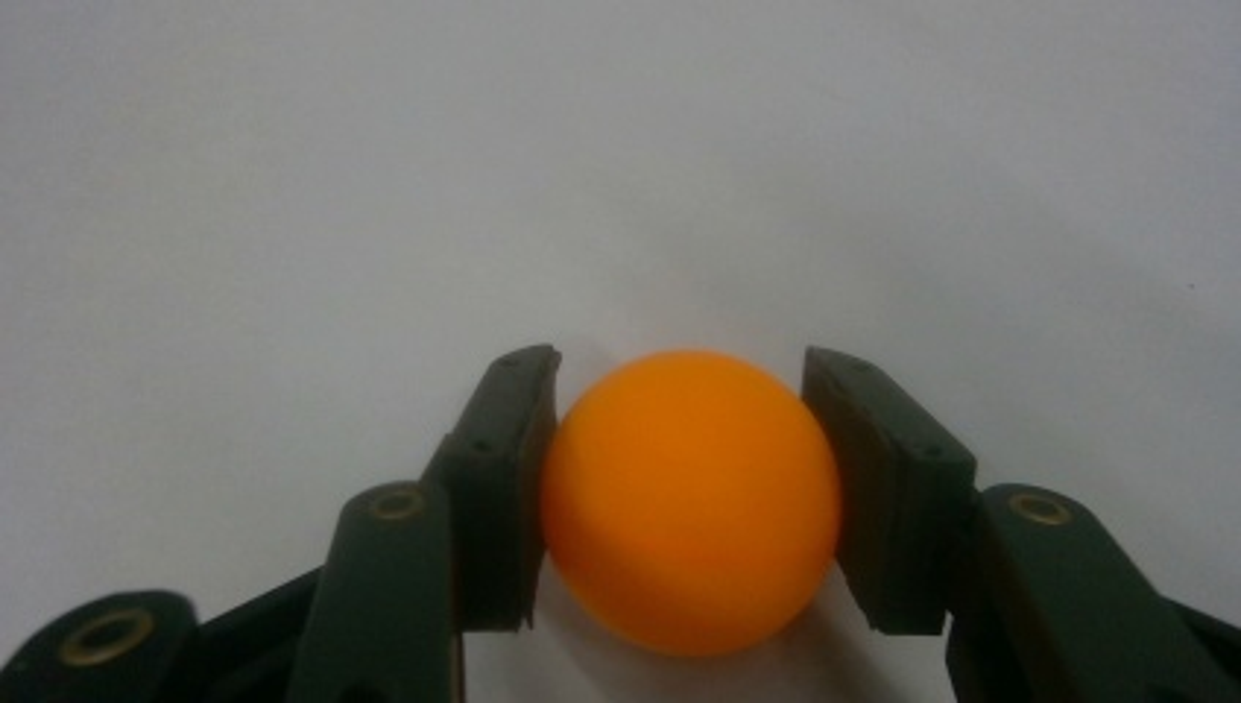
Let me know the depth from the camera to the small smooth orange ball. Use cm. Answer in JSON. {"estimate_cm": 7.0}
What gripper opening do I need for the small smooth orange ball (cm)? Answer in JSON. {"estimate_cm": 3.6}
